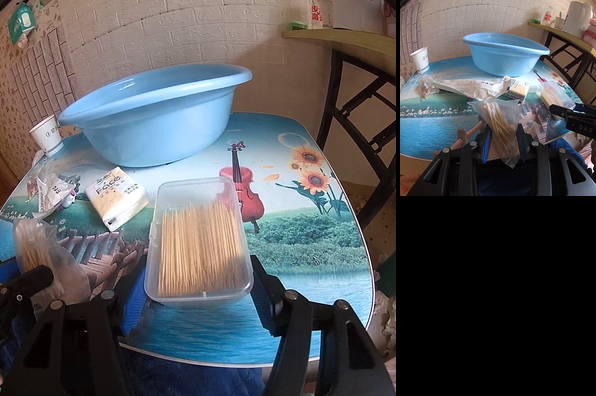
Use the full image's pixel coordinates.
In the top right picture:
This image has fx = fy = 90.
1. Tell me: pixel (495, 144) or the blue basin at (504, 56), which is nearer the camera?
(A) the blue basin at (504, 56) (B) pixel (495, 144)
(B)
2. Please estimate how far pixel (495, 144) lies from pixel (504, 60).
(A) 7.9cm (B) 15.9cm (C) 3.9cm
(B)
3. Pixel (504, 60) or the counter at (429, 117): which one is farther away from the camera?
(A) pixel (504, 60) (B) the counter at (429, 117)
(A)
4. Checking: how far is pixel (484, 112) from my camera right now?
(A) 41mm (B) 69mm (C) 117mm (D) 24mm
(C)
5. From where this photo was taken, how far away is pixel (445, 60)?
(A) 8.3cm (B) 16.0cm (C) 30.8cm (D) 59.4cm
(C)
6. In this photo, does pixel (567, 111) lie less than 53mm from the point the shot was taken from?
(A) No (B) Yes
(A)
